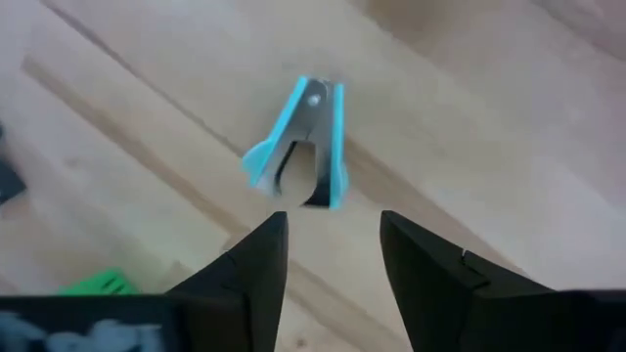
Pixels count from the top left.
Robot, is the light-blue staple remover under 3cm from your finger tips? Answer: No.
